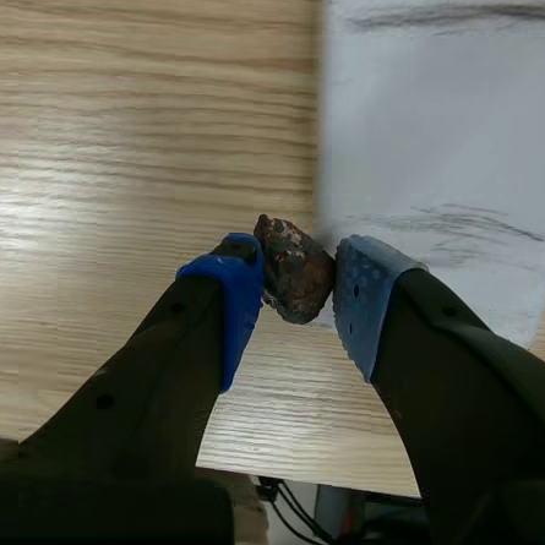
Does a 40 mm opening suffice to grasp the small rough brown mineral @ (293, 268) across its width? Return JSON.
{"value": true}
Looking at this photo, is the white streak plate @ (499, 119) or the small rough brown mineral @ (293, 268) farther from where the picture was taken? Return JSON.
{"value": "small rough brown mineral"}
